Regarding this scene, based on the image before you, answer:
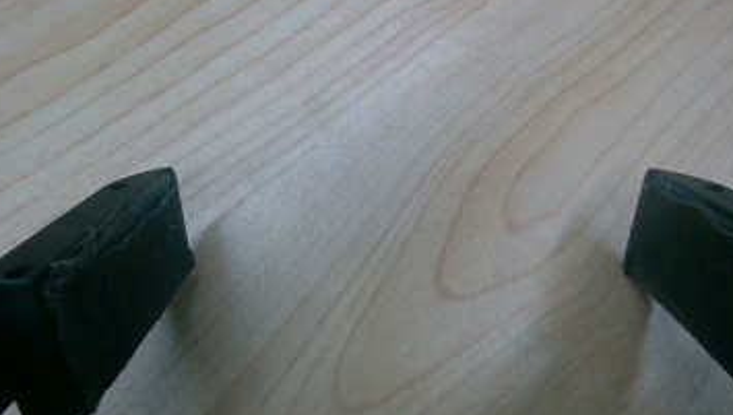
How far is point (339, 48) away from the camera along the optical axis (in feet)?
0.381

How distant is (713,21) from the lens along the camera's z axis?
0.121 metres

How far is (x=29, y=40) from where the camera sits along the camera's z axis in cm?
11.6

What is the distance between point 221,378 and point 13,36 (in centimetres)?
10.6

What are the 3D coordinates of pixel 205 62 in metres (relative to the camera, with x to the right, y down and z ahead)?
(-0.041, -0.037, 0.114)

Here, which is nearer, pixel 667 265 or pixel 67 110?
pixel 667 265

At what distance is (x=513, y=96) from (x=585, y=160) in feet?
0.077

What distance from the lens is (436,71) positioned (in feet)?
0.374

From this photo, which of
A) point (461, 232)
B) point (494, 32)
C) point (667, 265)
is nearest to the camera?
point (667, 265)

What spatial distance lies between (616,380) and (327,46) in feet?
0.331

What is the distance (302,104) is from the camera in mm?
110

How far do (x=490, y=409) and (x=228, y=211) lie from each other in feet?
0.219

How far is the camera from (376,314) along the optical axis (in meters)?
0.092

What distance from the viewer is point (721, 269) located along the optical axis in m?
0.065

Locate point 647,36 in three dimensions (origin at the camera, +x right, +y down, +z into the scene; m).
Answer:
(0.077, -0.047, 0.119)

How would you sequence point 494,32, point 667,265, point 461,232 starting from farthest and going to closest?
point 494,32 → point 461,232 → point 667,265

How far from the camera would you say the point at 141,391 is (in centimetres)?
8.7

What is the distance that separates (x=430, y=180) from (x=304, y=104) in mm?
36

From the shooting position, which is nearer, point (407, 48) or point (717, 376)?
point (717, 376)

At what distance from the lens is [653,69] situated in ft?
0.378

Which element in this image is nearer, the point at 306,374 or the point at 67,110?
the point at 306,374

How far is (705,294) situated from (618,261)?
28mm

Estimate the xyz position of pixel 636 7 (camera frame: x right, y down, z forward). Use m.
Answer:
(0.076, -0.056, 0.122)
